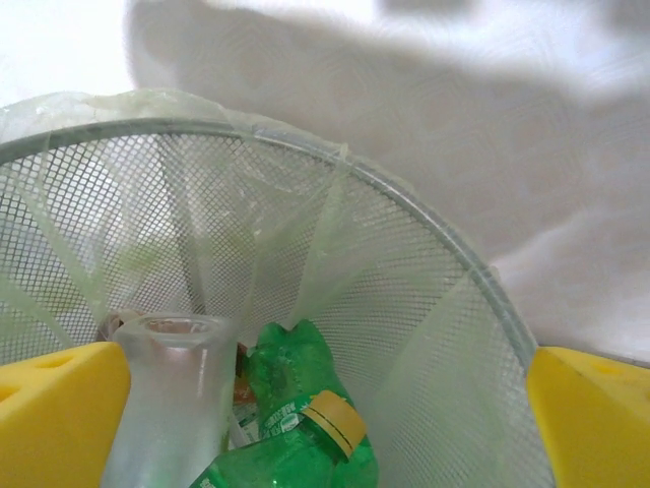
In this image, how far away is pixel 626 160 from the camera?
269 millimetres

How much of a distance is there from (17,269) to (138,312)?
0.090m

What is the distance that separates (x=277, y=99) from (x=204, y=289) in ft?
0.476

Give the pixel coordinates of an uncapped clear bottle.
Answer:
(168, 397)

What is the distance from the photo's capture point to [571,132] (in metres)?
0.260

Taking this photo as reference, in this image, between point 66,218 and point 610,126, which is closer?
point 66,218

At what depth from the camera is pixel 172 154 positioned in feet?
0.669

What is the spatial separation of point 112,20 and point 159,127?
0.395 feet

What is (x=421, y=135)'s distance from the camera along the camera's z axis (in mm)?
282

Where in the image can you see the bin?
(406, 305)

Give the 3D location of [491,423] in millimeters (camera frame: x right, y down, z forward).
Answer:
(63, 68, 147)

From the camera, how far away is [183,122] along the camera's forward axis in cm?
19.4

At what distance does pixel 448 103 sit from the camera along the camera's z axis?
259 mm

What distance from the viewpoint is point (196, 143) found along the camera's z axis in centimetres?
20.3

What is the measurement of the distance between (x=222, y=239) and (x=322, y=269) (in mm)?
66

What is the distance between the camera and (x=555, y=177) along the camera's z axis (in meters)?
0.290

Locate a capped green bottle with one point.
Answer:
[295, 447]

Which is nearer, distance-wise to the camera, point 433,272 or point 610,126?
point 433,272

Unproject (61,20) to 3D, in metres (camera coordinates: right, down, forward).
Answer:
(-0.173, -0.146, 0.260)

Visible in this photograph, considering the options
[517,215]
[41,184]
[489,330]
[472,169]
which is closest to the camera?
[489,330]
